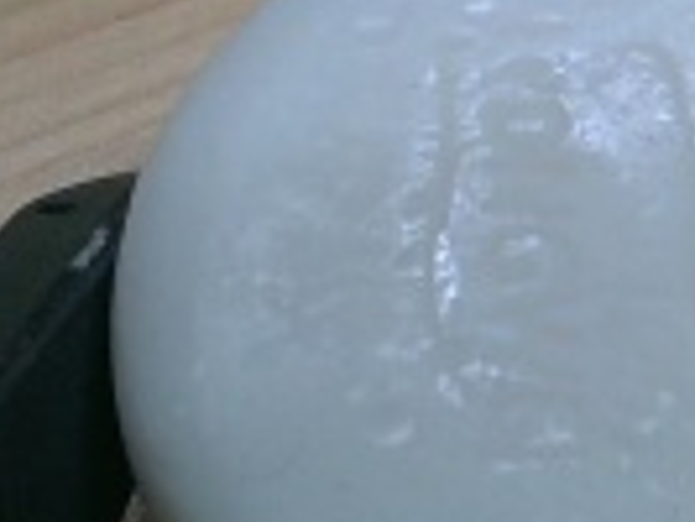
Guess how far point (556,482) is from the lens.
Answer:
The camera is 0.068 metres from point (556,482).
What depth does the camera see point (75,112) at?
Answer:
About 0.129 metres from the camera.
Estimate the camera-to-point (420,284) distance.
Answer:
0.072 metres.
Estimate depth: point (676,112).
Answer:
The camera is 0.075 metres from point (676,112).
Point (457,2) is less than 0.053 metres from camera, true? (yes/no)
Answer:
no
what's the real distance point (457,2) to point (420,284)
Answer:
Close to 0.021 metres.
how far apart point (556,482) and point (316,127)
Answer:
My estimate is 0.028 metres.
